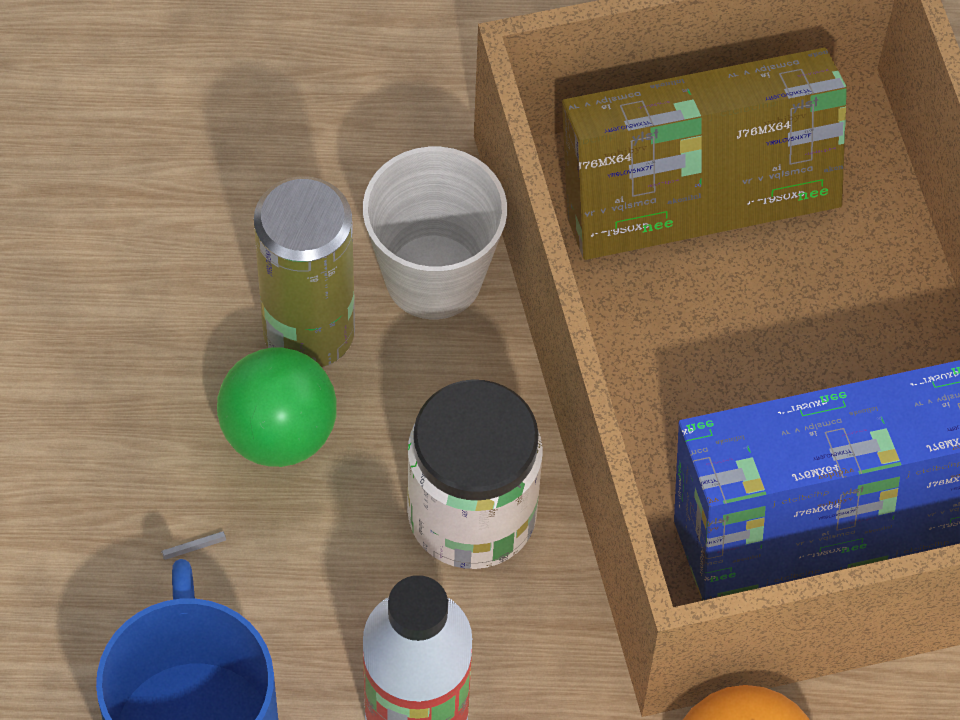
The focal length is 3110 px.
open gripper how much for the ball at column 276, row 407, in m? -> 0.07 m.
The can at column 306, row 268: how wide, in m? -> 0.05 m.
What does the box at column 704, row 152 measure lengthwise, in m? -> 0.16 m.
